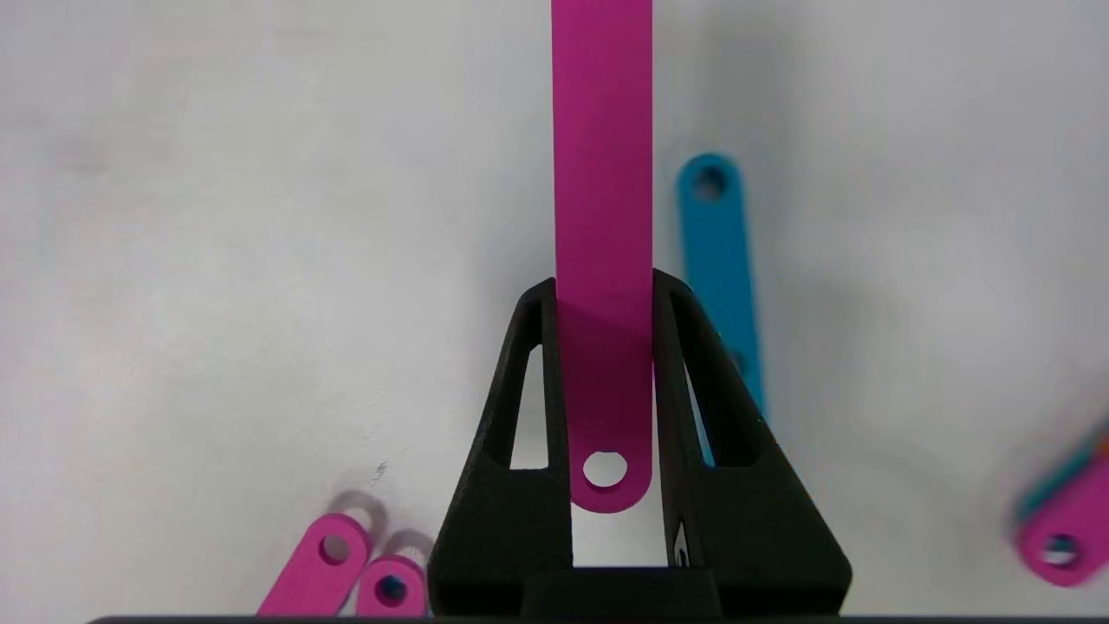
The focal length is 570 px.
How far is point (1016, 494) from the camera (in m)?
0.161
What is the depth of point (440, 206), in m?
0.172
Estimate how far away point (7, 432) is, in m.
0.181
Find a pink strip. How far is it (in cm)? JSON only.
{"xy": [599, 29], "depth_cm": 10.5}
